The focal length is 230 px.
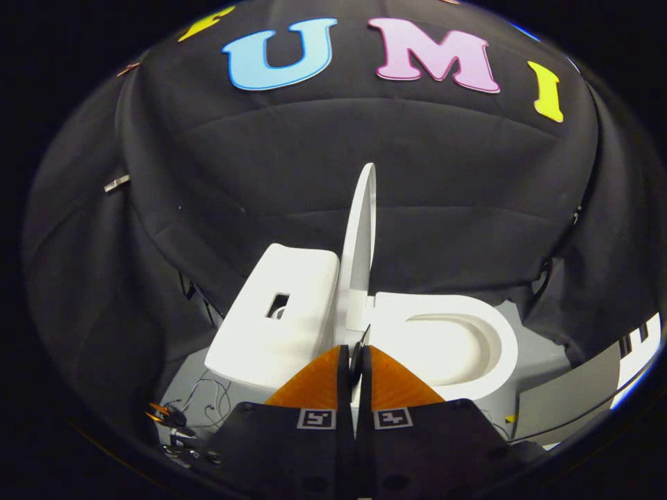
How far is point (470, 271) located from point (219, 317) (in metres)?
1.381

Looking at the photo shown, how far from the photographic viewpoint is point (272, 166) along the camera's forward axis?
2.082 ft

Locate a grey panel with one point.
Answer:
[558, 406]

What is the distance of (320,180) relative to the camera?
0.659 meters

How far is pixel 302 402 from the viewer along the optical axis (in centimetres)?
7.6

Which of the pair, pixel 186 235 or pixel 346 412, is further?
pixel 186 235

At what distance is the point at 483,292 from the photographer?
93.9 cm

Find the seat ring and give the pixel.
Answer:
(460, 344)

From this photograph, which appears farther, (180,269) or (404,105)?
(180,269)

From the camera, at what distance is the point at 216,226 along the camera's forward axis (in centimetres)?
80.3

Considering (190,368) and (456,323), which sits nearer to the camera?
(456,323)

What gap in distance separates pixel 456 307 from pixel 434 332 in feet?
0.364

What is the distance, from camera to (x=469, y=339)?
555 mm

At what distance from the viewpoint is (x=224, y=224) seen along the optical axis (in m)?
0.795

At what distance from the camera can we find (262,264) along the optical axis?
527 mm

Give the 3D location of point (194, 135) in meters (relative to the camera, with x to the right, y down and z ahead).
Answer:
(-0.469, -0.435, 0.550)

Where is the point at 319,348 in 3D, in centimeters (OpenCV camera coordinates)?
(-2.7, 18.8, 34.5)

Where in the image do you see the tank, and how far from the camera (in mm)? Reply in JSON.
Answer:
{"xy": [280, 312], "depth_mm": 420}

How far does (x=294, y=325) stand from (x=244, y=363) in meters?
0.123

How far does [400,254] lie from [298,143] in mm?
563
